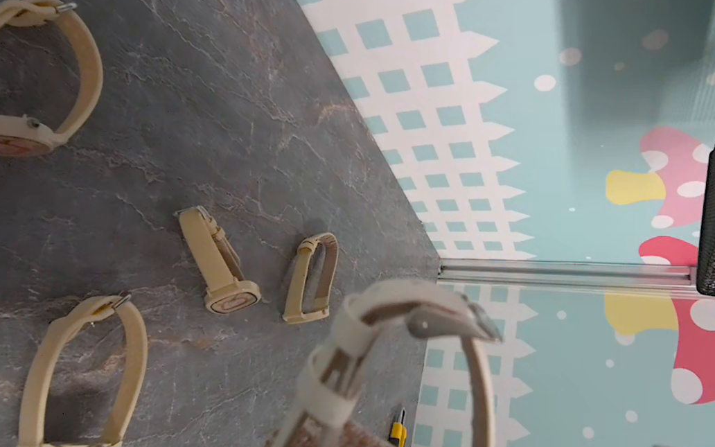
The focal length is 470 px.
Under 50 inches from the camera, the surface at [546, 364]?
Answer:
yes
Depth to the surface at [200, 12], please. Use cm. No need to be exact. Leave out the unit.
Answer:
32
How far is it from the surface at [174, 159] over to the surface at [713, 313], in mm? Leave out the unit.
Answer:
757
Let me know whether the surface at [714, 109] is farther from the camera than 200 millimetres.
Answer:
yes
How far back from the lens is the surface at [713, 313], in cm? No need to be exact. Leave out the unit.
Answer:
65
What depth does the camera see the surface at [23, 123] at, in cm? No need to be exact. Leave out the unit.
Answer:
20
